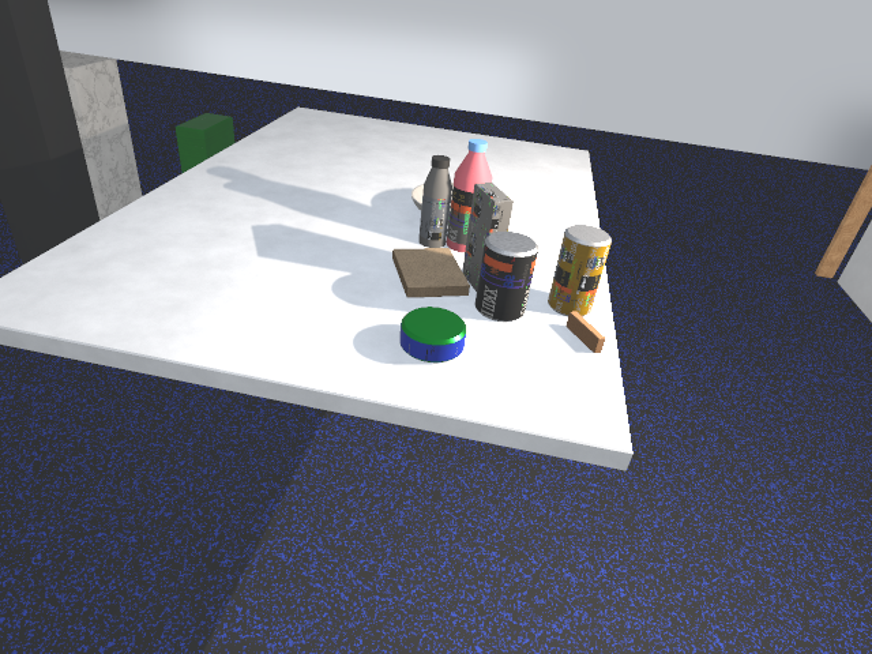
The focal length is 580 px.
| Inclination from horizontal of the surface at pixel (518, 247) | 2° |
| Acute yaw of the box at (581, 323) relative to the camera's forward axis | 27° |
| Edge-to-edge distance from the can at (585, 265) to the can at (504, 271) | 4.2 centimeters |
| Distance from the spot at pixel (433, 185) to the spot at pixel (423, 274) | 16.3 centimeters |
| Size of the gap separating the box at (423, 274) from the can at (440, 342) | 7.6 centimeters |
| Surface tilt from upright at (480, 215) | 0° |
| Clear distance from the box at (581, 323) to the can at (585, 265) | 1.9 centimeters |
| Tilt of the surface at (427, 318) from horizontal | 0° |
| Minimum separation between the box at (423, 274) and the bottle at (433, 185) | 3.6 centimeters |
